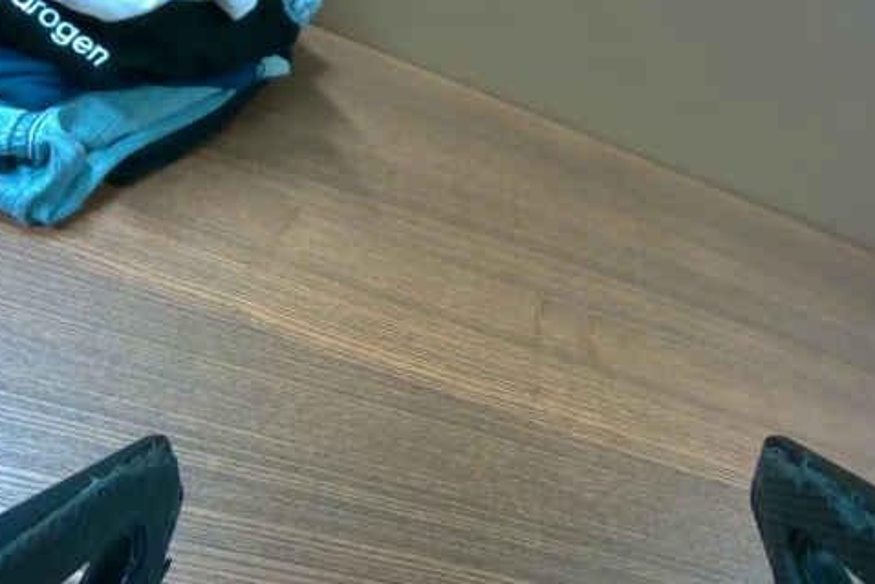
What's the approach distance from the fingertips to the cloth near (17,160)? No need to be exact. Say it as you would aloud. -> eight inches
